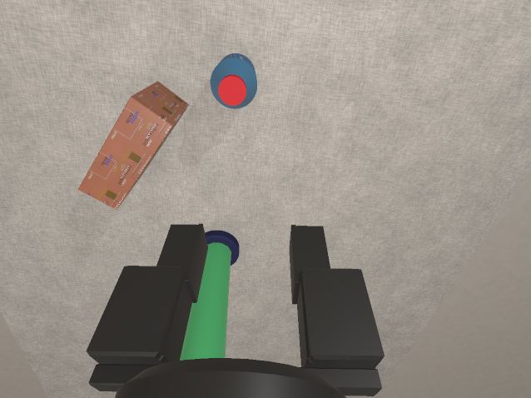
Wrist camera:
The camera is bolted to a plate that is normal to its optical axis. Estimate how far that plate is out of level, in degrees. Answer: 31°
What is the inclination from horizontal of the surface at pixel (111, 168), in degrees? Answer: 0°
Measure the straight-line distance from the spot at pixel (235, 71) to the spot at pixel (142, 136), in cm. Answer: 14 centimetres
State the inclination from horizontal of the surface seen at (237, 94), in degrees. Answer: 0°
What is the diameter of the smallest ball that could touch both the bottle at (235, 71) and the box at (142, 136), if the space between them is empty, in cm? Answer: 6 centimetres
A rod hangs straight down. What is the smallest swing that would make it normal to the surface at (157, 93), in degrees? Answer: 90°
